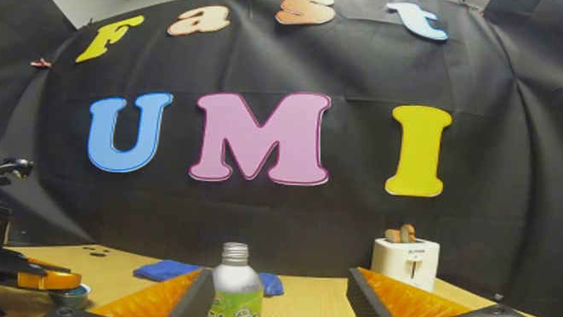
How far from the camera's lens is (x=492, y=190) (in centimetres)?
58.1

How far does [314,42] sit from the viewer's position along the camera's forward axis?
0.687 meters

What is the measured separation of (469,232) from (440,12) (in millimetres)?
832

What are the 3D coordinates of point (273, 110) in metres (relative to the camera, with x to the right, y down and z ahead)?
(-0.020, -0.137, 0.660)

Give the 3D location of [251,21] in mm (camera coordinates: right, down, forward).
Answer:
(-91, -475, 717)

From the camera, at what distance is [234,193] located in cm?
64.1

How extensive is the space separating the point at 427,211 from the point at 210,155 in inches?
22.50

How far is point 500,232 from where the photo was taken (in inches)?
21.96

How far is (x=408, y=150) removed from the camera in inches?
24.47

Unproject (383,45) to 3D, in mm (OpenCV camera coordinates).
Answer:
(293, -374, 672)

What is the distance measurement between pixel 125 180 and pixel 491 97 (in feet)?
3.718

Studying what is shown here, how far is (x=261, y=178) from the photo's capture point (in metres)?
0.640

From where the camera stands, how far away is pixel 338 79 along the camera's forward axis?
66.3 cm

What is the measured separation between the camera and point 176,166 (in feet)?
2.166

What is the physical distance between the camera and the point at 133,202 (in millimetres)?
661

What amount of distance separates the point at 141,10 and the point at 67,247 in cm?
90.8

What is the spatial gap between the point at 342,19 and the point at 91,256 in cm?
106.5

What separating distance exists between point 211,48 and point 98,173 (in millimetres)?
539
